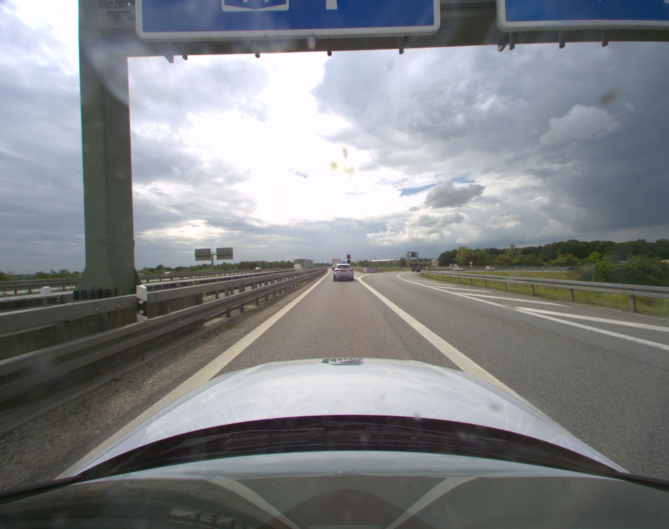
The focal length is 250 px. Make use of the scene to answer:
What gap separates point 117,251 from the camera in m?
4.25

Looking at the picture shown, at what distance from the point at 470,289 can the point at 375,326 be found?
34.2 feet

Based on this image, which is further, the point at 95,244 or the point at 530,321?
the point at 530,321

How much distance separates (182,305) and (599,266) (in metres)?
107

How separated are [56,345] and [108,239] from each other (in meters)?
1.58

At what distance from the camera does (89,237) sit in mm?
4402

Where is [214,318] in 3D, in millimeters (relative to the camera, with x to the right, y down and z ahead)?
(-3291, 1429, 6592)

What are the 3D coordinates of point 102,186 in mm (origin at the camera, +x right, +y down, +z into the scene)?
(-4192, -1339, 4432)

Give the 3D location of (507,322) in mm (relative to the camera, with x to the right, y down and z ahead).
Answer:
(4209, 1471, 6280)

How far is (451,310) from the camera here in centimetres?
793

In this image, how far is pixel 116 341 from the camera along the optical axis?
344cm

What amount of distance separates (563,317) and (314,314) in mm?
6885

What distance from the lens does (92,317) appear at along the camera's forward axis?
3419 millimetres

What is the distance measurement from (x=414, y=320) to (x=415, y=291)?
7.08 m

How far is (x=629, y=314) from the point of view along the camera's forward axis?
6846 mm

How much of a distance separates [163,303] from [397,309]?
637cm

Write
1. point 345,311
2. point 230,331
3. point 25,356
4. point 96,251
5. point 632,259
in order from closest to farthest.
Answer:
point 25,356
point 96,251
point 230,331
point 345,311
point 632,259

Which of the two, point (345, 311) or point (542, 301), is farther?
point (542, 301)

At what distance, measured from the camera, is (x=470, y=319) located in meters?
6.60

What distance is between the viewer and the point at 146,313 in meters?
3.98

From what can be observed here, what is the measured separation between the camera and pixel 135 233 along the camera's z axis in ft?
13.2

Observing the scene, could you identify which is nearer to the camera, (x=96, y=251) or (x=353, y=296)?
(x=96, y=251)

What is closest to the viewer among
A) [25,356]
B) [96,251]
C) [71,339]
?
[25,356]
